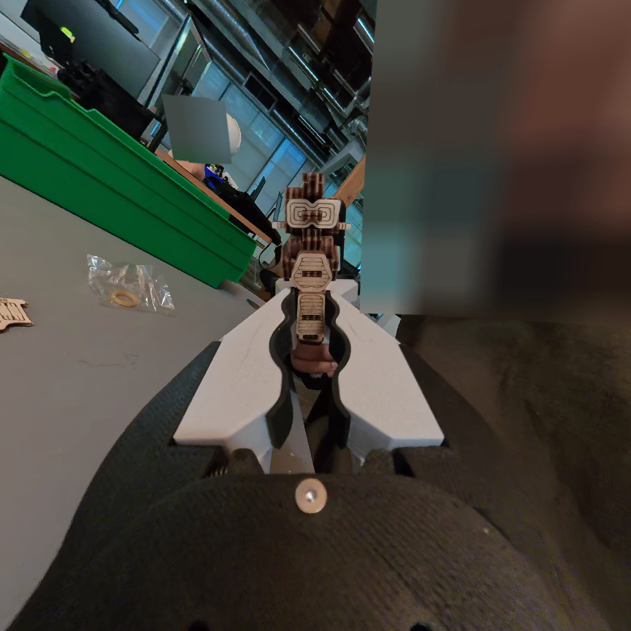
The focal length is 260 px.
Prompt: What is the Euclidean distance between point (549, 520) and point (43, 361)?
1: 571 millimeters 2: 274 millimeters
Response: 2: 274 millimeters

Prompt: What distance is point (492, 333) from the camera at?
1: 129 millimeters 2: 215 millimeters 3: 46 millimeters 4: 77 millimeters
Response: 2: 215 millimeters

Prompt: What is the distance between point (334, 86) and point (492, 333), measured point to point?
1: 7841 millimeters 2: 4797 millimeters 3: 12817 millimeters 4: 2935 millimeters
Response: 2: 4797 millimeters

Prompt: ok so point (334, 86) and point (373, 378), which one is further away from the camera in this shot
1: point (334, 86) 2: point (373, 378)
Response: 1: point (334, 86)

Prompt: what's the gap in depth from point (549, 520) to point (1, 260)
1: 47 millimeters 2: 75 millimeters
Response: 1: 47 millimeters

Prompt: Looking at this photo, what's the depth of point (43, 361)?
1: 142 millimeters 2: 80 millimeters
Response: 1: 142 millimeters

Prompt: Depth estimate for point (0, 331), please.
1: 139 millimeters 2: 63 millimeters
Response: 1: 139 millimeters

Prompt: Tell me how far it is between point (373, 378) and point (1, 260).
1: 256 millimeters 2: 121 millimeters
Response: 1: 256 millimeters

